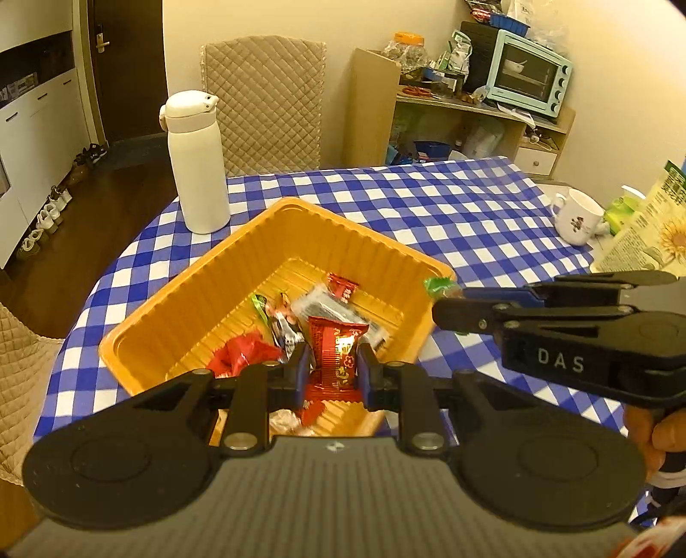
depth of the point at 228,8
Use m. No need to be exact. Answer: About 0.81 m.
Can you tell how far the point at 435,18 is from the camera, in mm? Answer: Approximately 959 mm.
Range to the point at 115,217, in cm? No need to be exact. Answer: I'd estimate 160 cm.
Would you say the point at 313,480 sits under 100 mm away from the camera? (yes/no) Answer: yes
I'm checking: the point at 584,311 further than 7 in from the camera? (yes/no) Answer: no
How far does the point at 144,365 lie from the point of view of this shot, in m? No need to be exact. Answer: Its depth is about 0.24 m.
